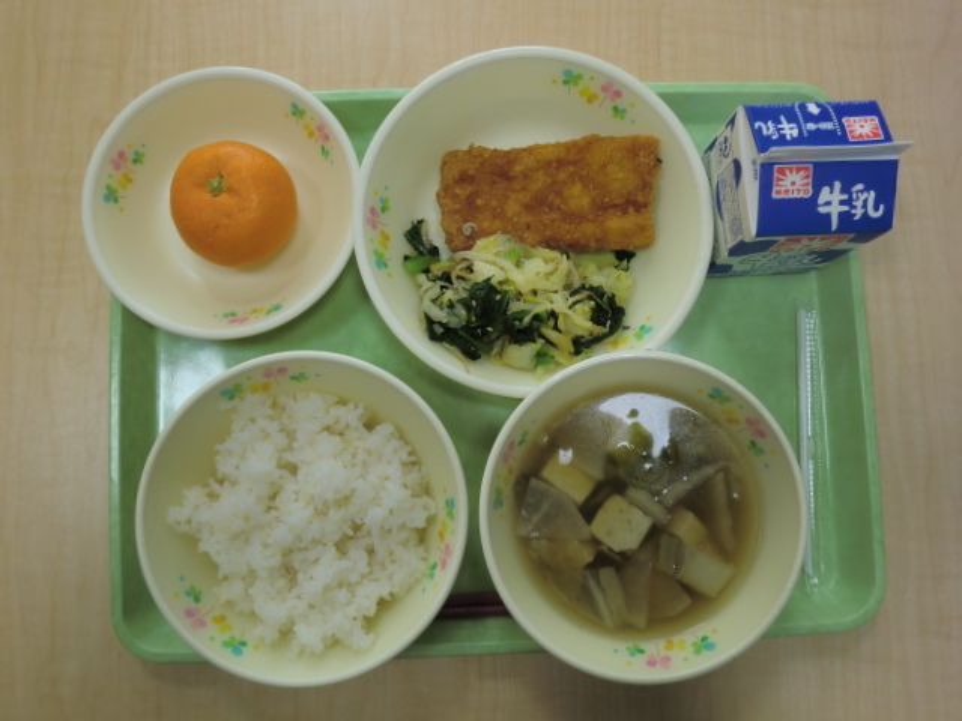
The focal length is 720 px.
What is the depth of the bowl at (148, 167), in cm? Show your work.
Edge pixels: (82, 203), (353, 203)
Actual span ~ 13.1 cm
Apparent span = 353 - 82 = 271 px
Distance = focal length * actual span / apparent span = 720 * 13.1 / 271 = 34.8 cm
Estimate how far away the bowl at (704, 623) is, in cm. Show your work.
Edge pixels: (642, 353), (642, 685)
Actual span ~ 15.1 cm
Apparent span = 685 - 353 = 332 px
Distance = focal length * actual span / apparent span = 720 * 15.1 / 332 = 32.7 cm
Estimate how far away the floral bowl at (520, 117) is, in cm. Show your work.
Edge pixels: (354, 226), (714, 226)
Actual span ~ 17.4 cm
Apparent span = 714 - 354 = 360 px
Distance = focal length * actual span / apparent span = 720 * 17.4 / 360 = 34.8 cm
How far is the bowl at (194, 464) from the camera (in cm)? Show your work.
Edge pixels: (300, 351), (300, 686)
Actual span ~ 15.2 cm
Apparent span = 686 - 351 = 335 px
Distance = focal length * actual span / apparent span = 720 * 15.2 / 335 = 32.7 cm
